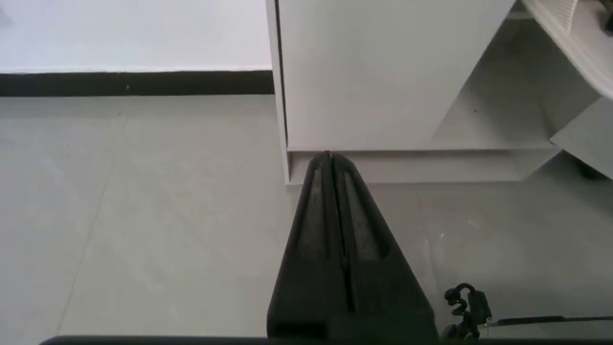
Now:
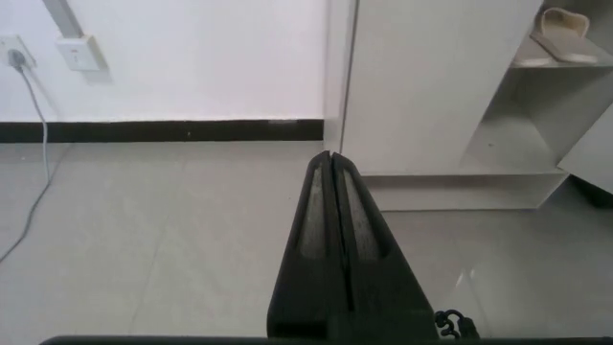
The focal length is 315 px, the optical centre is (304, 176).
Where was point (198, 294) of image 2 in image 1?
[133, 282]
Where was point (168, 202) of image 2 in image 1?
[102, 173]
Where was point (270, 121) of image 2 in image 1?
[220, 73]
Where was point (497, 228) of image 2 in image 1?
[473, 205]
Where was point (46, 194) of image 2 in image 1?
out of view
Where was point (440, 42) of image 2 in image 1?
out of view
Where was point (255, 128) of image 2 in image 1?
[203, 82]
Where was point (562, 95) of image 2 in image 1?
hidden
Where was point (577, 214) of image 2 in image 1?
[564, 188]
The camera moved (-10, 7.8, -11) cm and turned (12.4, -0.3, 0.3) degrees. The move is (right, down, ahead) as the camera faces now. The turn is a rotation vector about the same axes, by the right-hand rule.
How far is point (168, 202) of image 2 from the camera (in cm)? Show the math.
Match in image 1: (102, 173)
Lens distortion: small
With the camera's turn undone = (102, 173) rotated by (-12.4, 0.3, -0.3) degrees = (100, 243)
Shift in x = 100 − 168 = -68 px
Pixels from centre = 100 − 304 = -204 px
Depth = (focal length × move right − pixels from centre × move ahead) ÷ shift = (315 × (-10) − (-204) × (-11)) ÷ (-68) = (-3150 − 2244) ÷ (-68) = -5394 ÷ (-68) = 79.3 cm
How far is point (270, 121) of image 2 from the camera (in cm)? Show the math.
Match in image 1: (220, 73)
Lens distortion: small
With the camera's turn undone = (220, 73) rotated by (-12.4, 0.3, -0.3) degrees = (225, 145)
Shift in x = 225 − 270 = -45 px
Pixels from centre = 225 − 304 = -79 px
Depth = (focal length × move right − pixels from centre × move ahead) ÷ shift = (315 × (-10) − (-79) × (-11)) ÷ (-45) = (-3150 − 869) ÷ (-45) = -4019 ÷ (-45) = 89.3 cm
